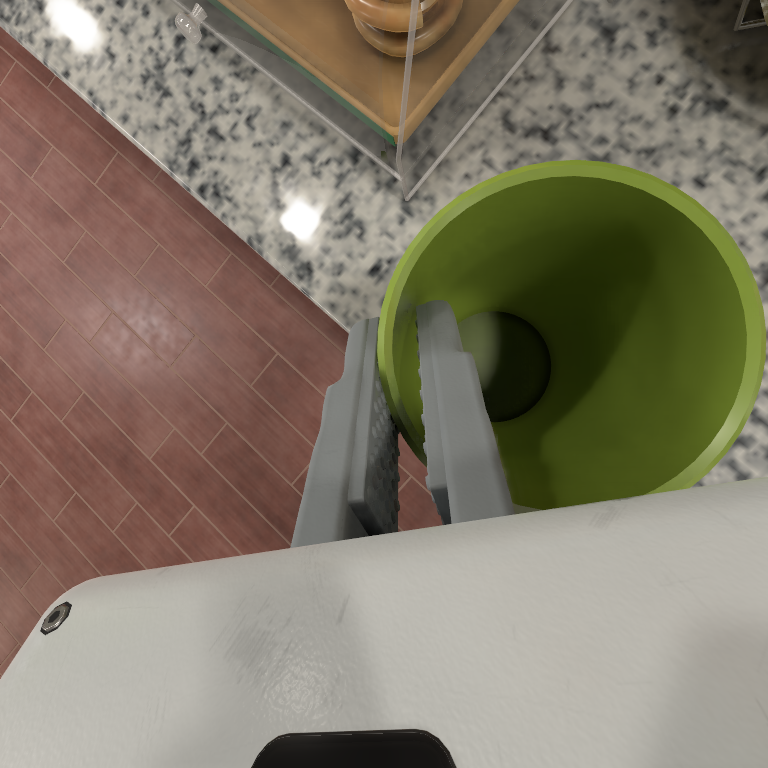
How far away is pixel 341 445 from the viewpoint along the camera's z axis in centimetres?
8.2

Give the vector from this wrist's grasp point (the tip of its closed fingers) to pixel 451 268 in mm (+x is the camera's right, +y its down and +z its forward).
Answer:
(15, -14, -10)

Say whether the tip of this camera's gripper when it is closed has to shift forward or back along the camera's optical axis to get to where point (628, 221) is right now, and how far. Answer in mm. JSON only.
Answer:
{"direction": "back", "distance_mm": 37}

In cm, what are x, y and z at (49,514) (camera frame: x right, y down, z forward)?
(-126.9, 49.5, 146.8)

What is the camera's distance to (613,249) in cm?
12.0

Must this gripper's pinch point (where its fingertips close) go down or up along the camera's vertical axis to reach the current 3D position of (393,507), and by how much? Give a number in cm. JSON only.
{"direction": "down", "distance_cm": 5.4}

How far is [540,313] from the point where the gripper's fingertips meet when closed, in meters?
0.091

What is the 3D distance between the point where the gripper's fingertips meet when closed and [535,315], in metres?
0.095

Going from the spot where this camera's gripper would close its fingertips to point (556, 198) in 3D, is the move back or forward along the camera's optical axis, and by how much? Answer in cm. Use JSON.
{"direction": "back", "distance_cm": 3.7}

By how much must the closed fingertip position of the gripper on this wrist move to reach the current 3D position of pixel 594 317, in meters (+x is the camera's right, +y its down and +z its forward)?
(0.077, -0.001, 0.014)

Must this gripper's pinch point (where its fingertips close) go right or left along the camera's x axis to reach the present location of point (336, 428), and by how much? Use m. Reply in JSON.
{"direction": "left", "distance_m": 0.019}

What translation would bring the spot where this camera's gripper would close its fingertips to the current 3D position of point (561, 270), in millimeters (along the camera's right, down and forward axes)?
(60, -18, 5)

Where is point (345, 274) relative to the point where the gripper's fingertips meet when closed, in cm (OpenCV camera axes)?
(-4.2, -7.1, 19.8)

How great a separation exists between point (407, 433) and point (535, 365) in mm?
144

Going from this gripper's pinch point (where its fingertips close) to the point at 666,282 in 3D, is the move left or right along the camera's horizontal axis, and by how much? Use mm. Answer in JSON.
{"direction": "right", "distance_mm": 74}

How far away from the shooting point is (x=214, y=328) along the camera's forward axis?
53.64 inches

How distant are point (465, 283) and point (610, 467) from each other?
8.8 centimetres

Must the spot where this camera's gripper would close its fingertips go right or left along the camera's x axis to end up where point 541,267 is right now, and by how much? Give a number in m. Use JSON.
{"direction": "right", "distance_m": 0.054}

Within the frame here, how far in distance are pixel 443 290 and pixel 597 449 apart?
0.078 meters

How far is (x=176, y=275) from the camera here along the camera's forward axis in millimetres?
1389
